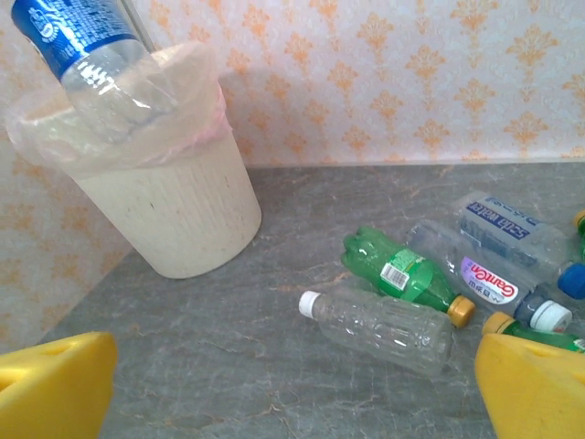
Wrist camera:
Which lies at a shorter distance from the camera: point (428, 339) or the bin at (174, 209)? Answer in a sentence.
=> Out of point (428, 339) and the bin at (174, 209), closest to the camera is point (428, 339).
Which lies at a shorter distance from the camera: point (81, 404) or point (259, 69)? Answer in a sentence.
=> Out of point (81, 404) and point (259, 69), closest to the camera is point (81, 404).
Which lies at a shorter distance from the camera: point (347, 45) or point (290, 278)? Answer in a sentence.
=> Out of point (347, 45) and point (290, 278), closest to the camera is point (290, 278).
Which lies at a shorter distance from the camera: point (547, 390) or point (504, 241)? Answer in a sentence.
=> Out of point (547, 390) and point (504, 241), closest to the camera is point (547, 390).
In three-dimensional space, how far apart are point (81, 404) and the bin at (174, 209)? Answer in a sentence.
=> In the real scene, point (81, 404) and the bin at (174, 209) are separated by 43.7 centimeters, point to point.
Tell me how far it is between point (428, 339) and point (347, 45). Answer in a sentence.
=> The distance separating point (428, 339) and point (347, 45) is roughly 49.1 centimeters.
